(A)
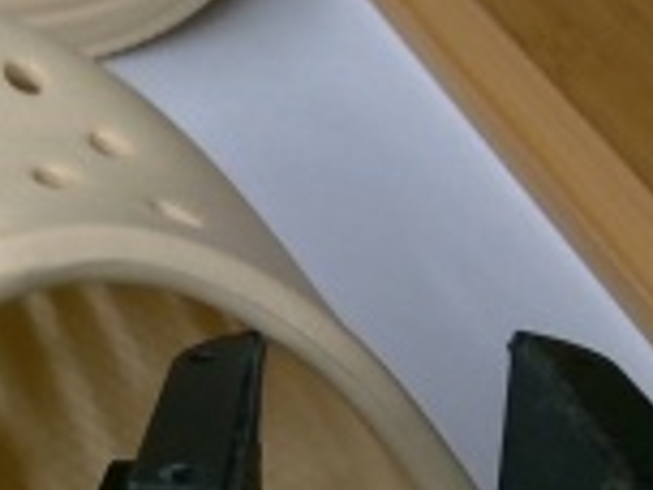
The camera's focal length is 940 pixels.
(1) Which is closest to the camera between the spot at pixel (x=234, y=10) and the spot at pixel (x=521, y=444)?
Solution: The spot at pixel (x=521, y=444).
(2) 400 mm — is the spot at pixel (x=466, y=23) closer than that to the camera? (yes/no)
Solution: Yes.
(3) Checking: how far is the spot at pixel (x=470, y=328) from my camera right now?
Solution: About 206 mm.
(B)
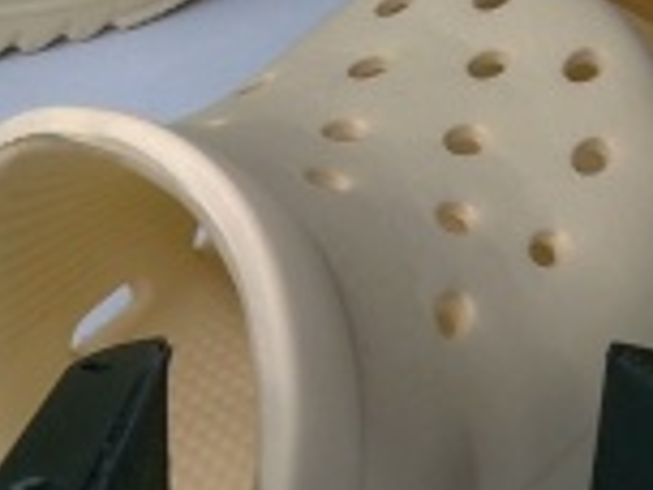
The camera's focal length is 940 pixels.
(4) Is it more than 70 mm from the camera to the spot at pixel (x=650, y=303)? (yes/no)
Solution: Yes.
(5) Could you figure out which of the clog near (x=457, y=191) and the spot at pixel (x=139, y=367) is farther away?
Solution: The clog near (x=457, y=191).
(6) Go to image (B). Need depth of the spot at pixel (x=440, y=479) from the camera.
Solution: About 121 mm.
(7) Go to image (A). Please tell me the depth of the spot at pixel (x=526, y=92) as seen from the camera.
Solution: About 243 mm.
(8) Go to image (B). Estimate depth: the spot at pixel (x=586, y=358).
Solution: About 136 mm.
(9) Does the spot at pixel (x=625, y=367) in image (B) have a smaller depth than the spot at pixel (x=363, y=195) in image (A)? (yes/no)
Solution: Yes.
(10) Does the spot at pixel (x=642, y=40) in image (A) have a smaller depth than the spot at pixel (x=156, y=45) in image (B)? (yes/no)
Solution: Yes.
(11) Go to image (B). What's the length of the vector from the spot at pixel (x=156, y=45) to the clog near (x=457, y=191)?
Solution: About 175 mm.
